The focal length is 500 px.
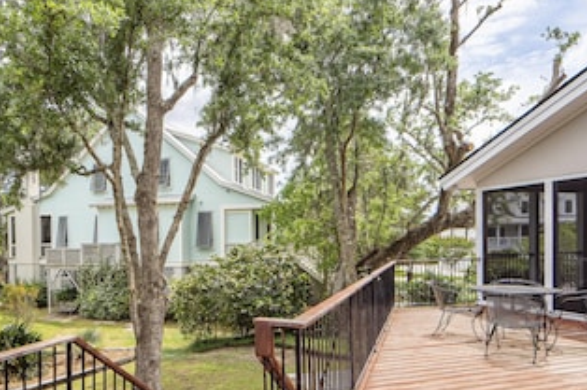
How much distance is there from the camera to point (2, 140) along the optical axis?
7525 mm

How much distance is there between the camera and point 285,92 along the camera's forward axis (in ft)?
30.0

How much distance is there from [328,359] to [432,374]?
183 cm

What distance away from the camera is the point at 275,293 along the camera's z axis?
13.2 metres

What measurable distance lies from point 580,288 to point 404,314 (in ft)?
9.03

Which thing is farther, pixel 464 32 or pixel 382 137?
pixel 464 32

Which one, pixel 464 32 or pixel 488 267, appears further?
pixel 464 32

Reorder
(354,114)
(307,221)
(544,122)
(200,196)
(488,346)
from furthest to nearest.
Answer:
1. (200,196)
2. (307,221)
3. (354,114)
4. (544,122)
5. (488,346)

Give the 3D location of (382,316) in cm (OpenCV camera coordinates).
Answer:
(130, 189, 756)

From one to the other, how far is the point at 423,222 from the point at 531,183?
660 centimetres

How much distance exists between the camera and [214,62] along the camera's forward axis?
320 inches

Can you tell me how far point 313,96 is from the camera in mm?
10299

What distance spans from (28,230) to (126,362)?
13.4 metres

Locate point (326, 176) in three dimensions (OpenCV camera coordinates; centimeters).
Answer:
(84, -44, 1487)

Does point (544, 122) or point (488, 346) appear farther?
point (544, 122)

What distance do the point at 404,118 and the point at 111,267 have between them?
10.5m

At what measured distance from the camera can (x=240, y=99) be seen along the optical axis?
8368 mm

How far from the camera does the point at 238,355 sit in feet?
38.4

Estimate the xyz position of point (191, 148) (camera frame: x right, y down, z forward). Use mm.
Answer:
(-4157, -1742, 19714)

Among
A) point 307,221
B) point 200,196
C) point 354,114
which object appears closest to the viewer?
point 354,114

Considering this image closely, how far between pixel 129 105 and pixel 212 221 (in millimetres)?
10157

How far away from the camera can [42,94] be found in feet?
24.0

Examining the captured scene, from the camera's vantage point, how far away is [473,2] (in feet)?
52.0
